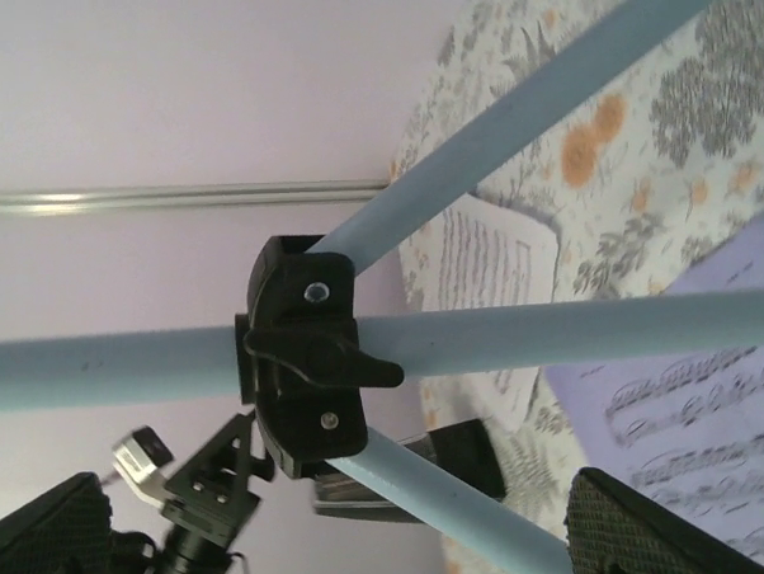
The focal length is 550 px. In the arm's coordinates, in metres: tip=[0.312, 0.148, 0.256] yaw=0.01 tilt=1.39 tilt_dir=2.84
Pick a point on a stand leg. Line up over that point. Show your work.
Stand leg: at (395, 473)
Where the gripper would land: right of the picture
Error right in the picture: about -0.035 m
Error up in the picture: about -0.012 m
Picture right, in the arm's axes = (cos(yaw), sin(yaw)) = (cos(0.01), sin(0.01)) = (1.000, 0.010)
Picture up, in the arm's axes = (-sin(yaw), cos(yaw)) = (-0.010, 1.000)
Move = error right * picture right + error up * picture up = -0.035 * (1.000, 0.010) + (-0.012) * (-0.010, 1.000) = (-0.035, -0.012) m
Goal = tip + move = (0.312, 0.148) + (-0.035, -0.012) = (0.277, 0.136) m
Length of the move = sqrt((-0.035)^2 + (-0.012)^2) = 0.037 m
Lined up before the move (within 0.02 m)? 0.037 >= 0.02, so no
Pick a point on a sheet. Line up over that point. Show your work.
Sheet: at (724, 428)
Where the gripper would land: right of the picture
Error right in the picture: about -0.167 m
Error up in the picture: about -0.064 m
Picture right, in the arm's axes = (cos(yaw), sin(yaw)) = (cos(0.01), sin(0.01)) = (1.000, 0.010)
Picture up, in the arm's axes = (-sin(yaw), cos(yaw)) = (-0.010, 1.000)
Move = error right * picture right + error up * picture up = -0.167 * (1.000, 0.010) + (-0.064) * (-0.010, 1.000) = (-0.166, -0.066) m
Goal = tip + move = (0.312, 0.148) + (-0.166, -0.066) = (0.146, 0.082) m
Length of the move = sqrt((-0.166)^2 + (-0.066)^2) = 0.179 m
Lined up before the move (within 0.02 m)? 0.179 >= 0.02, so no
